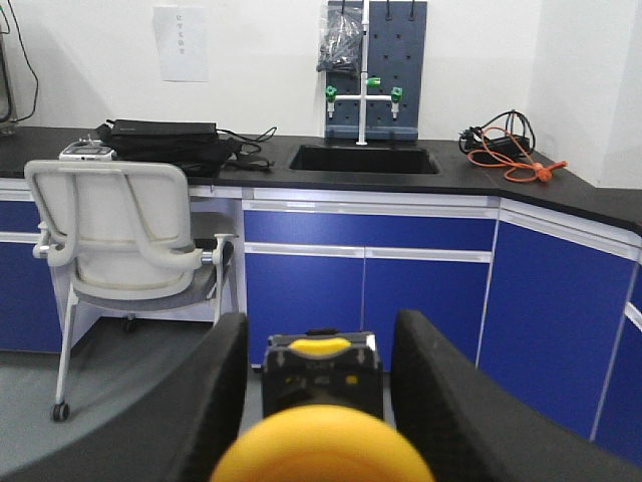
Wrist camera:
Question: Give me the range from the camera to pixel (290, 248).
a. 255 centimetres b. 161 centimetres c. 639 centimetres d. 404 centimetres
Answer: b

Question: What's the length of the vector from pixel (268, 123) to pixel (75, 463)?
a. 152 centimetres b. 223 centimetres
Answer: b

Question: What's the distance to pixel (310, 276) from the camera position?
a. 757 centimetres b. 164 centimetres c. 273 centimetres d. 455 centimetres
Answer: b

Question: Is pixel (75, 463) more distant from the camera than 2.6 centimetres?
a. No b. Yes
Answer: b

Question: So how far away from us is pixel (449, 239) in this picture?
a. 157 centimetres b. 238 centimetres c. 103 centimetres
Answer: a

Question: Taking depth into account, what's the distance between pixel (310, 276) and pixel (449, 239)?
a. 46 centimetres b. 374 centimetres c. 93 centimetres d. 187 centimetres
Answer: a

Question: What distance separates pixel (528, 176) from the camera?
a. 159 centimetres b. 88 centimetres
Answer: a

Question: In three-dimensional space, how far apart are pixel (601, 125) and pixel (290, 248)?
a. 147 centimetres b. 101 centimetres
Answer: b

